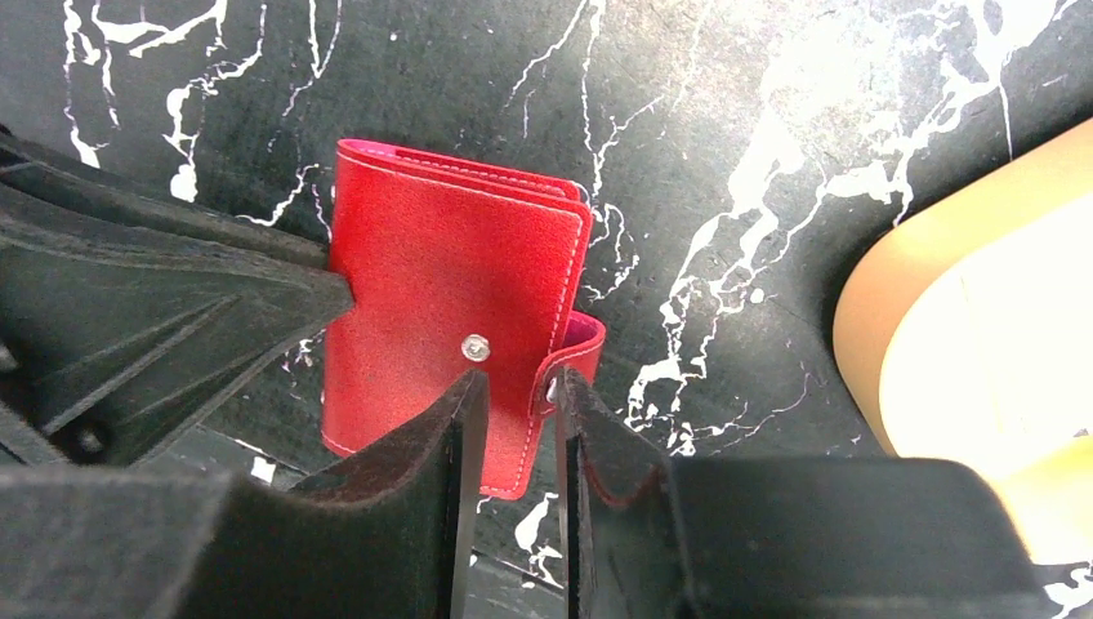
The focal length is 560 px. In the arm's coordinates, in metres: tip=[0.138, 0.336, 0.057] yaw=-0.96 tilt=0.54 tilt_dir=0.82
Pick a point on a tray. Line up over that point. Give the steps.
Tray: at (902, 310)
Where the gripper would land: (529, 347)
Gap right in the image ~ 0.094 m
Gap up in the image ~ 0.023 m
Image right, in the arm's axes = (cos(yaw), sin(yaw)) = (cos(-0.96), sin(-0.96)) = (0.574, -0.819)
Image up, in the arm's axes = (-sin(yaw), cos(yaw)) = (0.819, 0.574)
Move = gap right * image right + gap up * image up = 0.094 * (0.574, -0.819) + 0.023 * (0.819, 0.574) = (0.073, -0.064) m
New position = tip + move = (0.138, 0.336) + (0.073, -0.064) = (0.211, 0.272) m
Distance to move = sqrt(0.073**2 + (-0.064)**2) = 0.097 m
Already lined up (within 0.02 m)? 0.097 >= 0.02, so no
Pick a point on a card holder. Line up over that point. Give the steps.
Card holder: at (445, 310)
Where the gripper would land: (529, 347)
Gap right in the image ~ -0.026 m
Gap up in the image ~ 0.011 m
Image right, in the arm's axes = (cos(yaw), sin(yaw)) = (cos(-0.96), sin(-0.96)) = (0.574, -0.819)
Image up, in the arm's axes = (-sin(yaw), cos(yaw)) = (0.819, 0.574)
Move = gap right * image right + gap up * image up = -0.026 * (0.574, -0.819) + 0.011 * (0.819, 0.574) = (-0.006, 0.028) m
New position = tip + move = (0.138, 0.336) + (-0.006, 0.028) = (0.132, 0.364) m
Distance to move = sqrt((-0.006)**2 + 0.028**2) = 0.029 m
Already lined up (within 0.02 m)? 0.029 >= 0.02, so no
